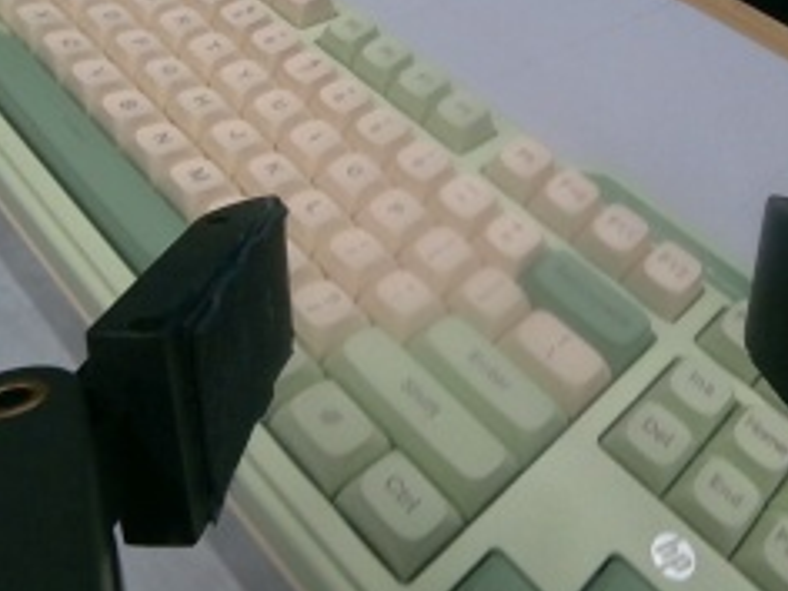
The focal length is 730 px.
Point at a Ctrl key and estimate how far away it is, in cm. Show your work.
Location: (399, 512)
Edges: (364, 471), (433, 553)
Size in the image = √((433 − 364)² + (553 − 471)²) = 107 px
Real size ≈ 2.2 cm
Depth = focal length × real size ÷ size in the image = 730 × 2.2 ÷ 107 = 15.0 cm
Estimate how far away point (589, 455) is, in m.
0.173
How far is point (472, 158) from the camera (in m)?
0.239
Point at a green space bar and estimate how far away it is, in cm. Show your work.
Location: (101, 181)
Edges: (47, 163), (93, 124)
Size in the image = √((93 − 47)² + (163 − 124)²) = 60 px
Real size ≈ 1.7 cm
Depth = focal length × real size ÷ size in the image = 730 × 1.7 ÷ 60 = 20.7 cm
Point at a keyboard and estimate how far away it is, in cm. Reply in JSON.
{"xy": [529, 459], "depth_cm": 16.9}
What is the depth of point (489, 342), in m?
0.188
